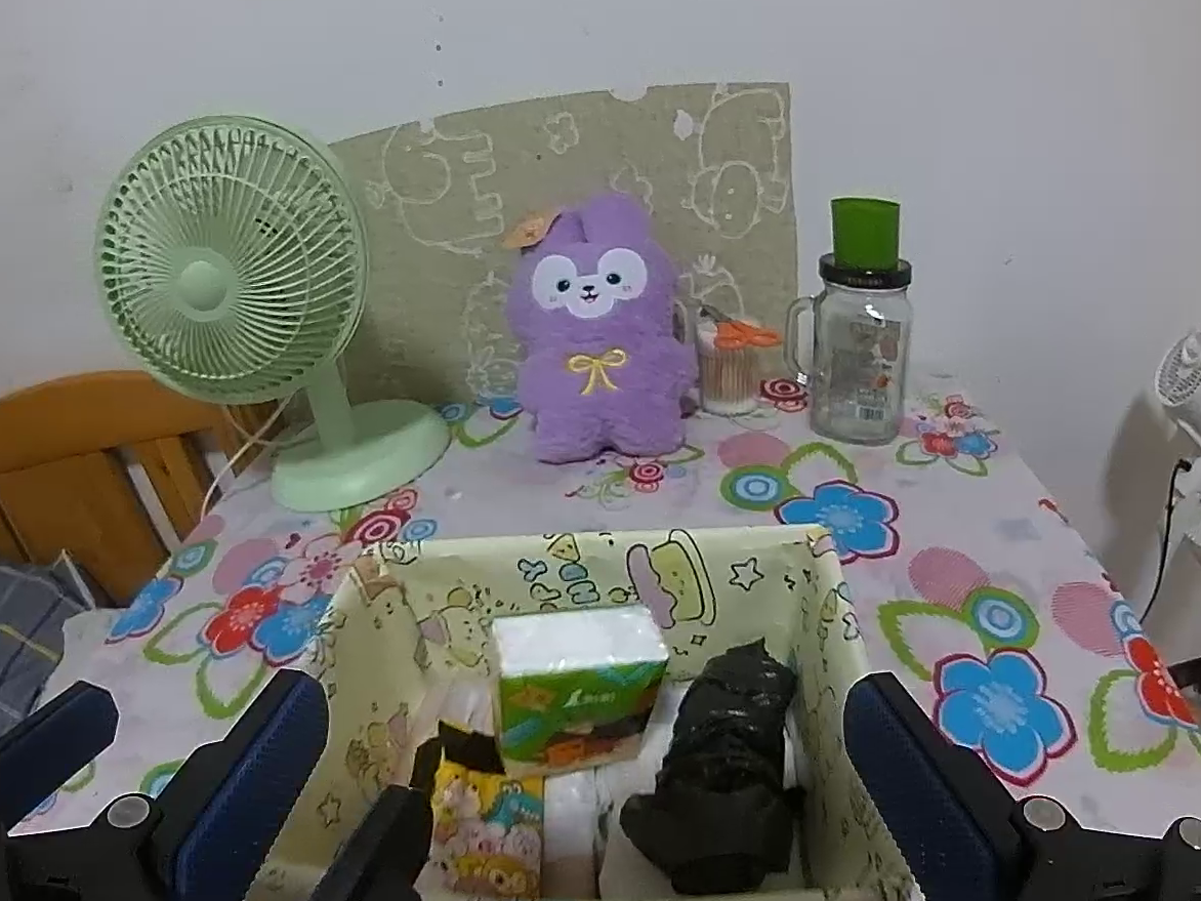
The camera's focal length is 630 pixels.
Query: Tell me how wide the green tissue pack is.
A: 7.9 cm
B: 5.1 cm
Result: B
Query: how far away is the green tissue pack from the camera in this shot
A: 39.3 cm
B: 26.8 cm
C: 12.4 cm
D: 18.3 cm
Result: D
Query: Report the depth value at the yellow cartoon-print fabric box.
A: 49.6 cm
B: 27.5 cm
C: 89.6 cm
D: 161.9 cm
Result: B
